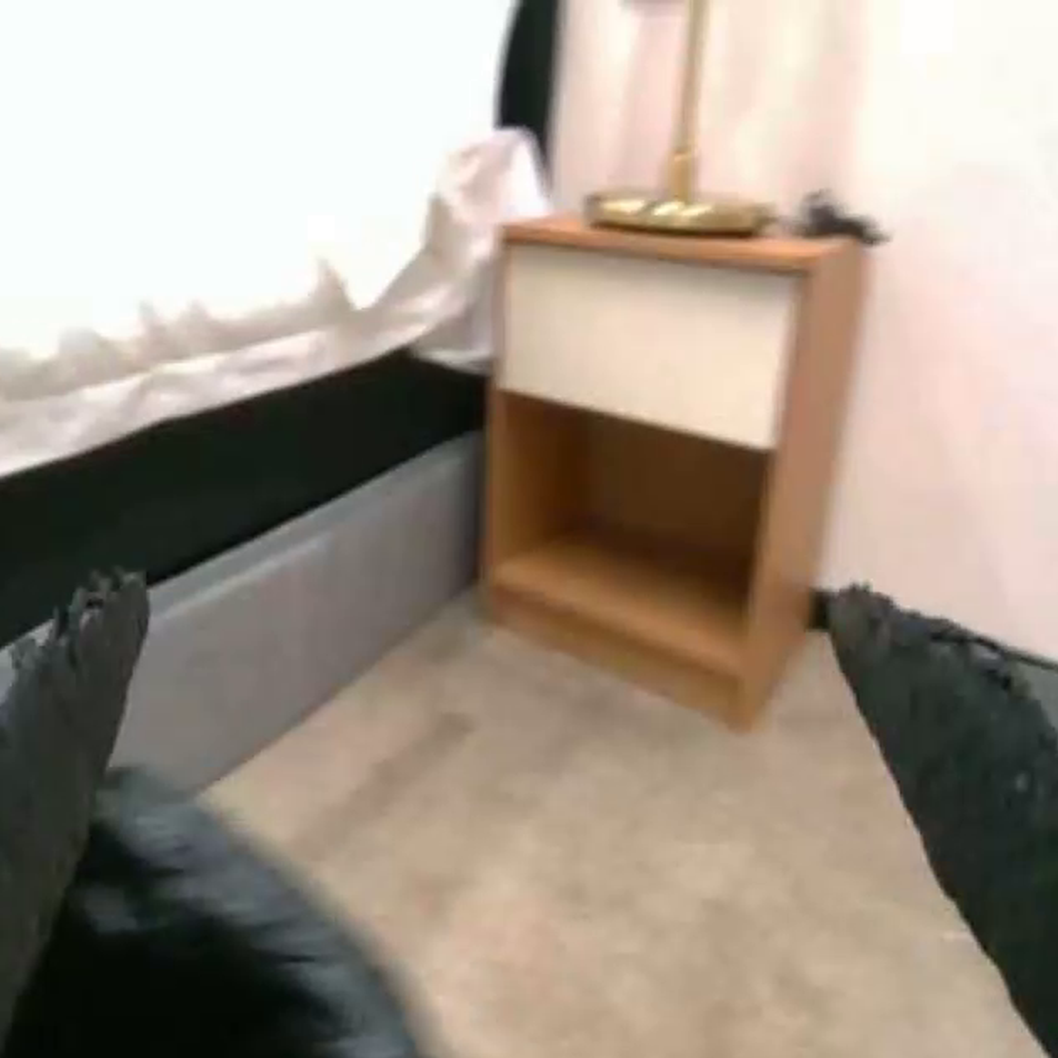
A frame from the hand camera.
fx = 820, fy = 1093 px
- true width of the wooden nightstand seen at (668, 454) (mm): 477
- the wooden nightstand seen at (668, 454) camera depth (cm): 130.4
